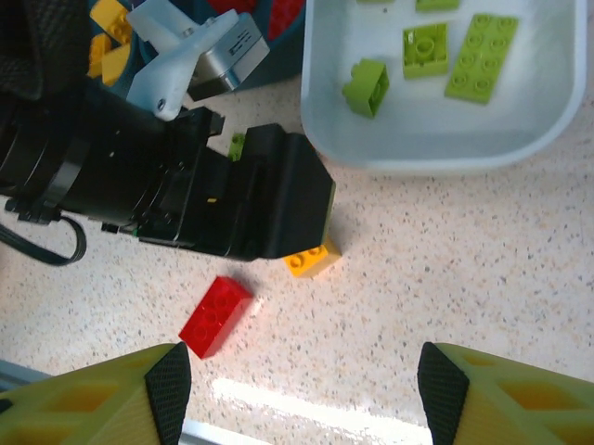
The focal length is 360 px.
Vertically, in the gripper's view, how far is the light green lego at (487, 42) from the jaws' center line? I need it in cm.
up 7.7 cm
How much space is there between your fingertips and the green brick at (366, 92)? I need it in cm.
roughly 22.7 cm
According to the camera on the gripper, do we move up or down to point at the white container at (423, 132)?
up
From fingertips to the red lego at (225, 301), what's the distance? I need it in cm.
roughly 21.6 cm
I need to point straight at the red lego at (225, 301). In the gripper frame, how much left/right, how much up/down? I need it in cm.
left 6.2 cm; down 11.6 cm
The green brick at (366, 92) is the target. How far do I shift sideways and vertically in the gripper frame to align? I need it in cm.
right 4.8 cm; up 4.3 cm
